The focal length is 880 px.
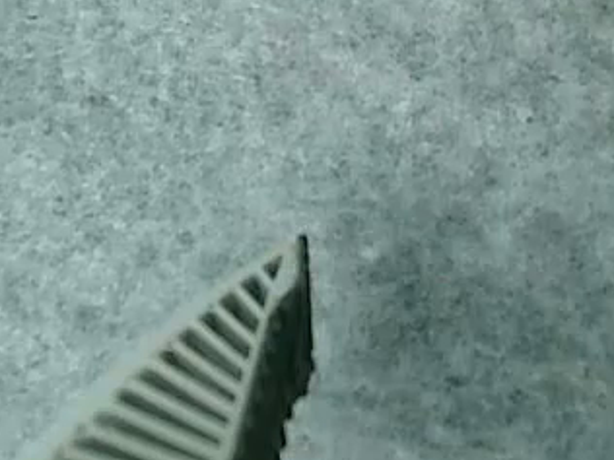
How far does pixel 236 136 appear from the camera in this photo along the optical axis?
0.517ft

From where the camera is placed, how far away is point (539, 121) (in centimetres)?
15.6

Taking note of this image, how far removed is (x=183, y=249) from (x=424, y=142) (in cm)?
4.6

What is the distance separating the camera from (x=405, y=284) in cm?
15.5

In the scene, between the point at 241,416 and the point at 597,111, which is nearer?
the point at 241,416

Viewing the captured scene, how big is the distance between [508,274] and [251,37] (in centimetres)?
6.3

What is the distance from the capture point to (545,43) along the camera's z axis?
0.515 feet

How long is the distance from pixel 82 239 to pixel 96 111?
0.022 metres

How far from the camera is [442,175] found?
156mm

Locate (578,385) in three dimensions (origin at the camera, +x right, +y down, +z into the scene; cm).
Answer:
(4.8, 2.8, 15.3)

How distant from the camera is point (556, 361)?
0.504ft

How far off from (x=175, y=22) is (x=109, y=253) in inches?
1.67

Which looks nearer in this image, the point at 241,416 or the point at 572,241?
the point at 241,416

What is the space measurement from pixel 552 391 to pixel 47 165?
0.097 metres

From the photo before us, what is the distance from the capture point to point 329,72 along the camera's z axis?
0.158 m

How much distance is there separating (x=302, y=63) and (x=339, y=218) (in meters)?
0.029

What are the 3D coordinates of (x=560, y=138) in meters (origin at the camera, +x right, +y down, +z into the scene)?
(0.046, -0.017, 0.156)

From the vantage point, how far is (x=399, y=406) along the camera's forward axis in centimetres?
15.4

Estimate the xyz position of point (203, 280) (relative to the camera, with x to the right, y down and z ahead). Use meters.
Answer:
(-0.018, 0.009, 0.156)

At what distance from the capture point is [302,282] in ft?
0.382

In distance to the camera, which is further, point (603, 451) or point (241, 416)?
point (603, 451)
